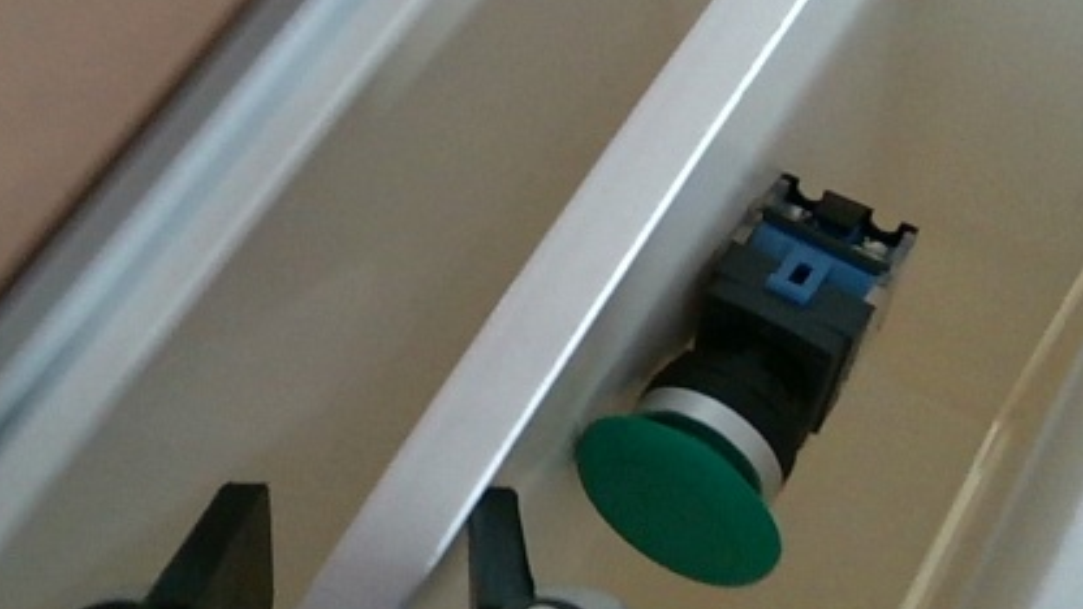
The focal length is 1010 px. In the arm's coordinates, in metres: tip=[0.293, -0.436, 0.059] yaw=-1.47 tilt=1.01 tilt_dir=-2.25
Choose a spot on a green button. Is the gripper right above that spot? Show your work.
Green button: pixel (659, 480)
Spot straight below the gripper: (158, 367)
Gap right in the picture ≈ 0.043 m
Gap up in the picture ≈ -0.003 m
Picture right, in the arm's axes = (cos(yaw), sin(yaw)) = (cos(-1.47), sin(-1.47)) = (0.101, -0.995)
Picture up, in the arm's axes = (-sin(yaw), cos(yaw)) = (0.995, 0.101)
Move = gap right × picture right + gap up × picture up = 0.043 × (0.101, -0.995) + (-0.003) × (0.995, 0.101) = (0.001, -0.043) m
Target = tip + move = (0.293, -0.436) + (0.001, -0.043) = (0.294, -0.479) m
Length of the move = √(0.001² + (-0.043)²) = 0.043 m
Lined up (within 0.02 m)? 0.043 ≥ 0.02, so no
